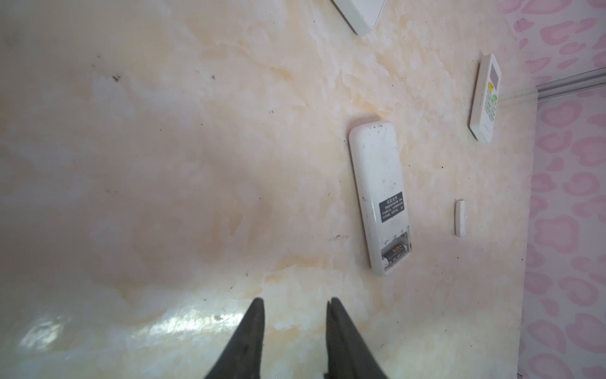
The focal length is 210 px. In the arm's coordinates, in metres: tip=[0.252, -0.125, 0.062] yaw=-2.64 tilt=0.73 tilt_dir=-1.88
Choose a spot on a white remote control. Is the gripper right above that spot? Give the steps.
White remote control: at (377, 183)
Going straight down, the gripper lands at: (246, 273)
Gap right in the picture ≈ 0.111 m
Gap up in the picture ≈ 0.057 m
Picture right, in the arm's axes = (cos(yaw), sin(yaw)) = (cos(-2.64), sin(-2.64)) = (-0.877, -0.481)
Picture up, in the arm's axes = (-sin(yaw), cos(yaw)) = (0.481, -0.877)
Move = gap right * picture right + gap up * picture up = 0.111 * (-0.877, -0.481) + 0.057 * (0.481, -0.877) = (-0.070, -0.103) m
Target = tip + move = (0.252, -0.125) + (-0.070, -0.103) = (0.182, -0.228) m
Length of the move = sqrt((-0.070)^2 + (-0.103)^2) = 0.125 m
Lined up (within 0.02 m)? 0.125 >= 0.02, so no
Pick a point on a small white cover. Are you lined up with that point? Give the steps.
Small white cover: at (460, 218)
Going straight down, the gripper lands at: (246, 273)
Gap right in the picture ≈ 0.321 m
Gap up in the picture ≈ 0.014 m
Picture right, in the arm's axes = (cos(yaw), sin(yaw)) = (cos(-2.64), sin(-2.64)) = (-0.877, -0.481)
Picture up, in the arm's axes = (-sin(yaw), cos(yaw)) = (0.481, -0.877)
Move = gap right * picture right + gap up * picture up = 0.321 * (-0.877, -0.481) + 0.014 * (0.481, -0.877) = (-0.275, -0.167) m
Target = tip + move = (0.252, -0.125) + (-0.275, -0.167) = (-0.023, -0.292) m
Length of the move = sqrt((-0.275)^2 + (-0.167)^2) = 0.322 m
Lined up (within 0.02 m)? 0.322 >= 0.02, so no
